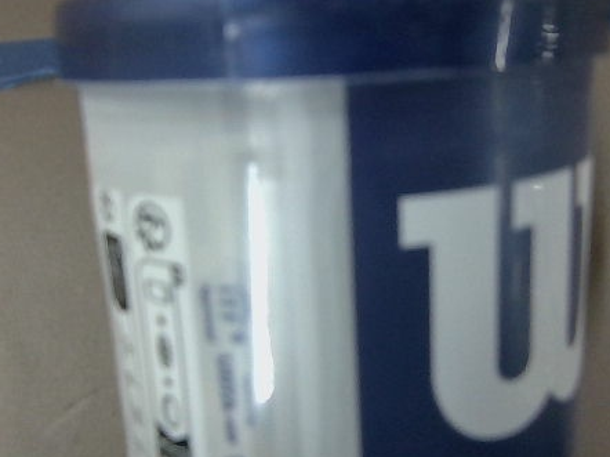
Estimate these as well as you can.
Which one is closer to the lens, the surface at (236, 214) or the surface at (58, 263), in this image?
surface at (236, 214)
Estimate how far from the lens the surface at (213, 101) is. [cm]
6.1
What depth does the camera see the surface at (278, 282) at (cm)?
6.6
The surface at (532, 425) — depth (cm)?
7.9
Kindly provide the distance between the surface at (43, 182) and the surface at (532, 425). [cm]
10.8
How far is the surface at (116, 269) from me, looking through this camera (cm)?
7.8
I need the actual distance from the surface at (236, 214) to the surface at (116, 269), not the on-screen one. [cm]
2.2
